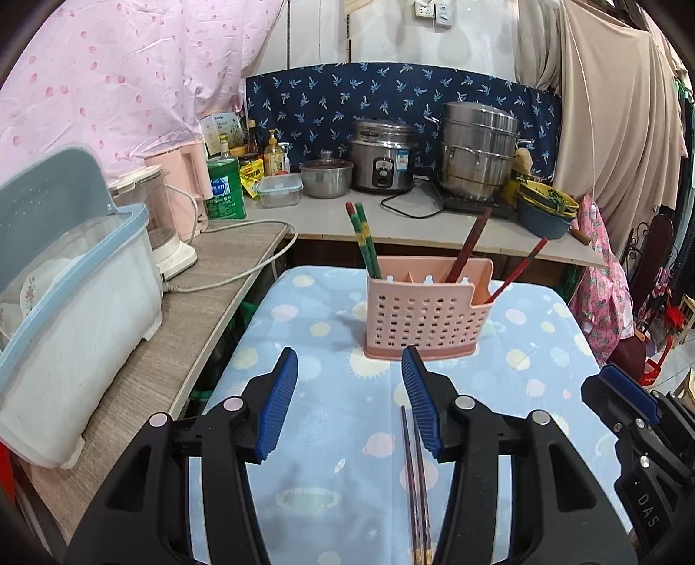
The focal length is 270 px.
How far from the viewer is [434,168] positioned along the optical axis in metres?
1.128

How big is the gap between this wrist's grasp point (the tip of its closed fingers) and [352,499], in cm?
23.2

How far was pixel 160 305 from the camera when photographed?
1.103 ft

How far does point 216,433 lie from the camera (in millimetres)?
60

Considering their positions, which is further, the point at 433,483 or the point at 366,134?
the point at 366,134

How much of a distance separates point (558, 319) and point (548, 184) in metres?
0.809

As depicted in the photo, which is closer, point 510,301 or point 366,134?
point 510,301

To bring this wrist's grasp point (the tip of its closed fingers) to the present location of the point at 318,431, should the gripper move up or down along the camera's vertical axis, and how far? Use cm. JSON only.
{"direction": "down", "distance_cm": 15.6}

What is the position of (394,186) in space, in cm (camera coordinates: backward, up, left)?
(-87.9, 33.1, -16.0)

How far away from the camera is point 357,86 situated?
2.911 ft

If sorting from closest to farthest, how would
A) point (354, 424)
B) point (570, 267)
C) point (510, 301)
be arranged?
point (354, 424)
point (510, 301)
point (570, 267)

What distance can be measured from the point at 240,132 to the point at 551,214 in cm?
125.3

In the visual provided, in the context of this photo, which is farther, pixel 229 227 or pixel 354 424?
pixel 229 227

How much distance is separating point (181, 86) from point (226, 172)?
0.398 m

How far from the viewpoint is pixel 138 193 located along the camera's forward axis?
14.73 inches

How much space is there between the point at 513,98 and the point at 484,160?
54.3cm

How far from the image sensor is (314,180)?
836 millimetres

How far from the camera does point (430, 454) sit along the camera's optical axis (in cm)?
26.8

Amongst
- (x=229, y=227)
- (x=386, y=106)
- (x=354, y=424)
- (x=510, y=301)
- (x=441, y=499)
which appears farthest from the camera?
(x=386, y=106)

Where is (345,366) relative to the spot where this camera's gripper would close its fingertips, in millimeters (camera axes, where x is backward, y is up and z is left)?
(-258, -92, 4)

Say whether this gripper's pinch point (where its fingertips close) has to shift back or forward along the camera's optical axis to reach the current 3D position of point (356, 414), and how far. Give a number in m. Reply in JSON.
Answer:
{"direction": "forward", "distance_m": 0.191}

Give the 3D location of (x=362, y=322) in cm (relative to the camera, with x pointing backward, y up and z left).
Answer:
(-46.5, -7.1, -2.3)

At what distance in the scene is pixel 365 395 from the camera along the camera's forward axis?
346 millimetres

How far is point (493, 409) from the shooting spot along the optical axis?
1.010ft

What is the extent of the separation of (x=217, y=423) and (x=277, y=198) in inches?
31.70

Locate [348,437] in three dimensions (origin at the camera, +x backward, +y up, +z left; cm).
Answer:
(-29.4, -19.5, 0.0)

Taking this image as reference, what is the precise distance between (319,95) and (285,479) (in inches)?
48.56
